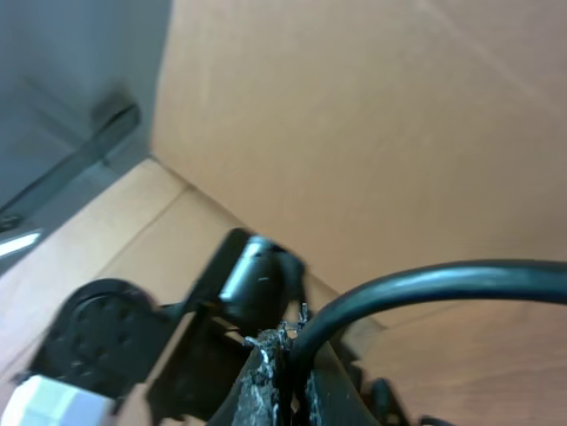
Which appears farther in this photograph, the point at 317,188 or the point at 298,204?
the point at 298,204

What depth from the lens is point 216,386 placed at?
0.25 metres

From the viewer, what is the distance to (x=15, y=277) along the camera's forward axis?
893 mm

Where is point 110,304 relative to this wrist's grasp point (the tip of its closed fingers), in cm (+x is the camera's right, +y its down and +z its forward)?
(-11.1, 2.2, 14.6)

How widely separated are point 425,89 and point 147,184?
84.0 centimetres

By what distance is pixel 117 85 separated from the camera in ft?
12.92

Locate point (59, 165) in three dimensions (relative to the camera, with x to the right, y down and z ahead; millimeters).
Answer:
(-2329, -501, 4097)

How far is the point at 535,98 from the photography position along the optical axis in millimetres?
426

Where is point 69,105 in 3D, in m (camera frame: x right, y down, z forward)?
(-2.025, -1.015, 3.710)

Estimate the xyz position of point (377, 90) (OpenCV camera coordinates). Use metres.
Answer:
(0.133, -0.173, 0.532)

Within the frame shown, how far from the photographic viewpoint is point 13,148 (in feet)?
11.79

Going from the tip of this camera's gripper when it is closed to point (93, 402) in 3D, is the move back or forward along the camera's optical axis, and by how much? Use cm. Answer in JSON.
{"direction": "forward", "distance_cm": 13.1}

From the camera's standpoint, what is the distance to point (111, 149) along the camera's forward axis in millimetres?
4365

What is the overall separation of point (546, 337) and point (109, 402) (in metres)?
0.58

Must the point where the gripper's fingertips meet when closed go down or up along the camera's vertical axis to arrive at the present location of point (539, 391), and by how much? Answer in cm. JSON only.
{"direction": "down", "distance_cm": 20.6}

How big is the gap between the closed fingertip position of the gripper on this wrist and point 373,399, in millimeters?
216

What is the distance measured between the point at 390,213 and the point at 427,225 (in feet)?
0.22

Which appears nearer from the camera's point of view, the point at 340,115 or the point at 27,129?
the point at 340,115

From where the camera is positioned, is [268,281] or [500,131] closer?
[268,281]

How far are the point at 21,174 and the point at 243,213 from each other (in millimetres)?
3727

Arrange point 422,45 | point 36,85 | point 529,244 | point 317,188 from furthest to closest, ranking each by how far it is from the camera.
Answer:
point 36,85, point 317,188, point 529,244, point 422,45

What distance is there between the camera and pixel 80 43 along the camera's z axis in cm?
332.8

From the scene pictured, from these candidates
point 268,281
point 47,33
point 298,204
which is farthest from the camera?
point 47,33

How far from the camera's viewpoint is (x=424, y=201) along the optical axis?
0.63 m

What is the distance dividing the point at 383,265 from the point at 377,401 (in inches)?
21.88

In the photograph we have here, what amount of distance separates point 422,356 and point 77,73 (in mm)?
3821

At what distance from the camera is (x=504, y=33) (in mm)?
398
